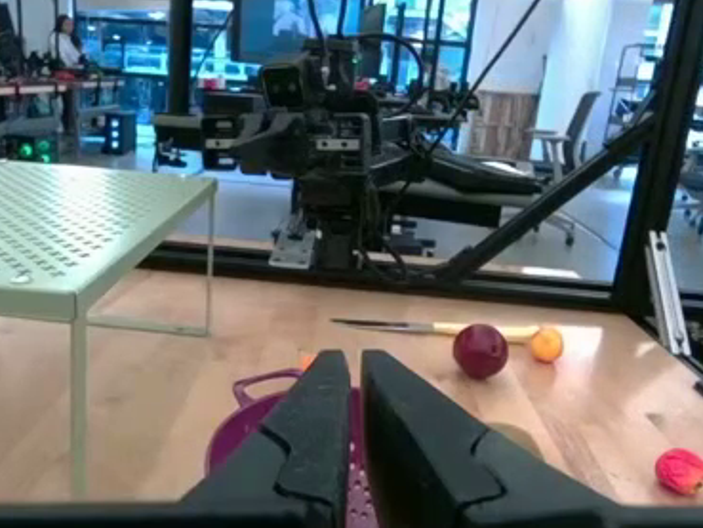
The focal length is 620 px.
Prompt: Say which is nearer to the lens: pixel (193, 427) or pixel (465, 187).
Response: pixel (193, 427)

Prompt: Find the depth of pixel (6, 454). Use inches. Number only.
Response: 15.0

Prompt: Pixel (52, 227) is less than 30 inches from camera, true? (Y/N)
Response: Y

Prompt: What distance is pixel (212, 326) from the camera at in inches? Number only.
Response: 24.2

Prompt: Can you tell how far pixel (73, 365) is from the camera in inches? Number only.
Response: 10.6

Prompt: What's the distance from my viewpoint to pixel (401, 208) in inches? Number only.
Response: 45.1

